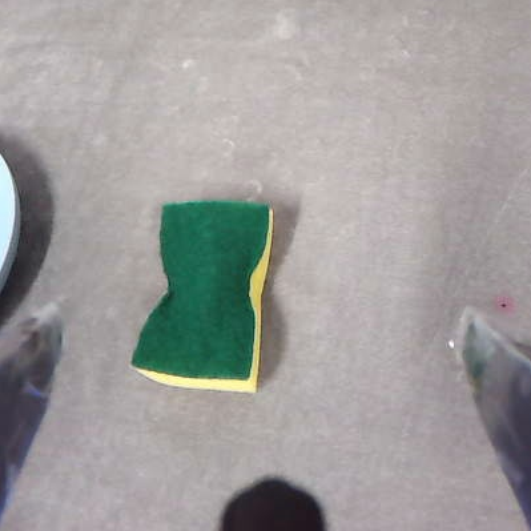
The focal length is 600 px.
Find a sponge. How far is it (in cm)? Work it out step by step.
Pixel: (201, 337)
Edge pixels: (193, 388), (211, 201)
Size in the image = sqrt((211 - 193)^2 + (388 - 201)^2) = 188 px
Actual size: about 10.2 cm
Depth = focal length * actual size / size in the image = 600 * 10.2 / 188 = 32.6 cm
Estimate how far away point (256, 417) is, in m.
0.323
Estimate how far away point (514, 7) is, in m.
0.392
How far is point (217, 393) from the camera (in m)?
0.333
